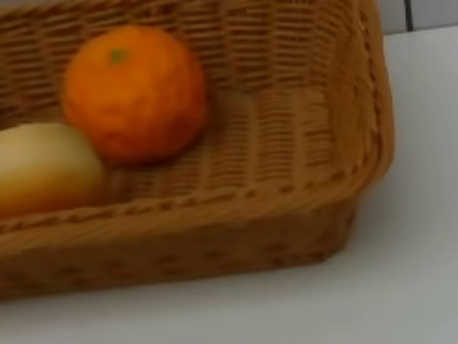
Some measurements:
<question>What's the grasp width for the orange?</question>
<answer>About 7.0 cm across.</answer>
